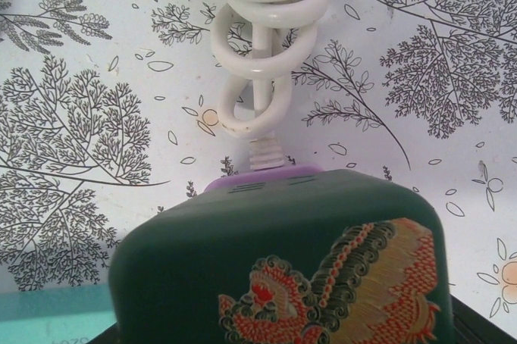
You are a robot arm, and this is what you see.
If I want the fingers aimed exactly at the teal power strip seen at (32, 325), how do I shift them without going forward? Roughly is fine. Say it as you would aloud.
Left by ten centimetres, down by three centimetres.
